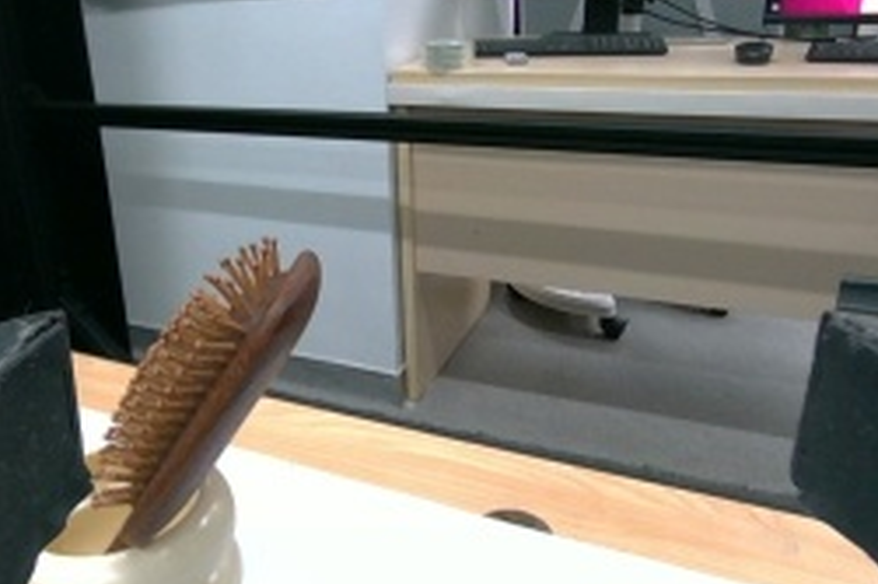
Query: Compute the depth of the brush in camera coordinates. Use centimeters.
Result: About 26.1 centimetres from the camera.
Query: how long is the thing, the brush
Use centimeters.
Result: Around 10.9 centimetres long.
